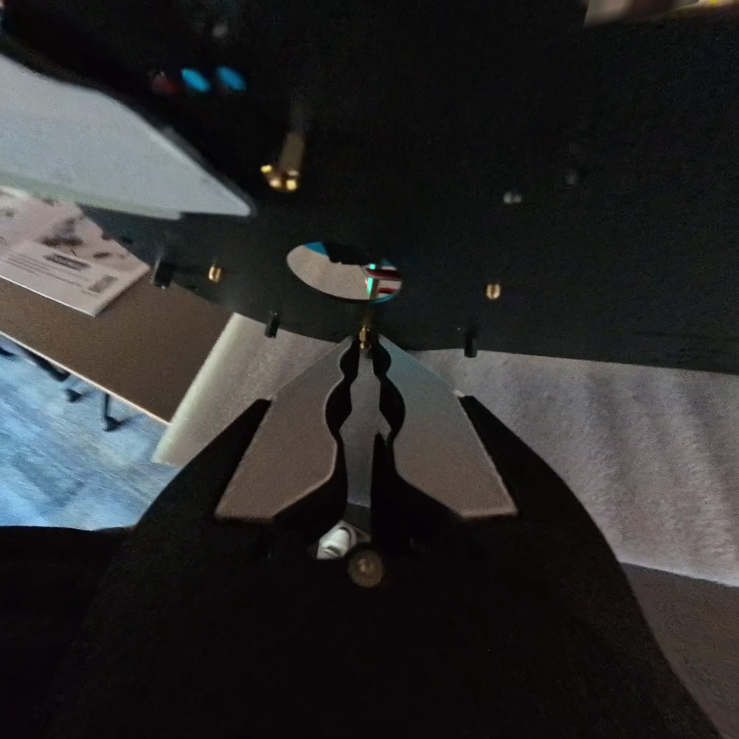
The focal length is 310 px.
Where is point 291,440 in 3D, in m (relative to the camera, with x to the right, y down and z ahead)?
(-0.020, 0.018, 0.081)

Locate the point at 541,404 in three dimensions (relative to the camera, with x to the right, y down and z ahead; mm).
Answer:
(81, 17, 146)

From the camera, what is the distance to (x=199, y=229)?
94 millimetres

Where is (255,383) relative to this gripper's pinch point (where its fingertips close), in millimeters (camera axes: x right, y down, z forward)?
(-65, 23, 27)

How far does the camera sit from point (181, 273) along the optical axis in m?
0.125

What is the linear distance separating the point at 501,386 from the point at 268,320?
122 millimetres

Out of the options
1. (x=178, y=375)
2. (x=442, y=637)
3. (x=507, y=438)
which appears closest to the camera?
(x=442, y=637)

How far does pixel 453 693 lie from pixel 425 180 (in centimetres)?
8.4

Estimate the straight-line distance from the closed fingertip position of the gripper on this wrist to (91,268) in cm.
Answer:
30.2

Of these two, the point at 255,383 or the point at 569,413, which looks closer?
the point at 569,413

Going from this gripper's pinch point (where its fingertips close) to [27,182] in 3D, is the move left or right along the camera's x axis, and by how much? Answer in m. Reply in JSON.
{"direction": "left", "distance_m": 0.060}

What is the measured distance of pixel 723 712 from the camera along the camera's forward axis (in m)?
0.089

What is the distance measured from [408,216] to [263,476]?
71mm

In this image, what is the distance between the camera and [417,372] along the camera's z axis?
0.353 feet

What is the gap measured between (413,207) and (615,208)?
4.2 cm

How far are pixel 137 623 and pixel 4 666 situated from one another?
178 millimetres

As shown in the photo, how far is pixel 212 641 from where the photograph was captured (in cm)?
4.3

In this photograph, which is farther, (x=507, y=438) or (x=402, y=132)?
(x=507, y=438)

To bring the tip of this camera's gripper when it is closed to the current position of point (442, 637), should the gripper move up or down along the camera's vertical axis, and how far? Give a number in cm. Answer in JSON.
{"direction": "down", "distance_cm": 5.3}

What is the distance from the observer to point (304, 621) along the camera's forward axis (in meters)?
0.045

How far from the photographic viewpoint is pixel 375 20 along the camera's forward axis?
1.63 inches

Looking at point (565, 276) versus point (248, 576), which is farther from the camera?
point (565, 276)

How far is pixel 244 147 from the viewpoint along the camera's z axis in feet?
0.209

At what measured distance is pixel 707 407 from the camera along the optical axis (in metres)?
0.134

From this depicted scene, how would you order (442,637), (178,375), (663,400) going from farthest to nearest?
(178,375) > (663,400) > (442,637)

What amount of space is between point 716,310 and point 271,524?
0.138 m

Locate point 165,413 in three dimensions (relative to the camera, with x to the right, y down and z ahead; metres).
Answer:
(-0.121, 0.026, 0.184)
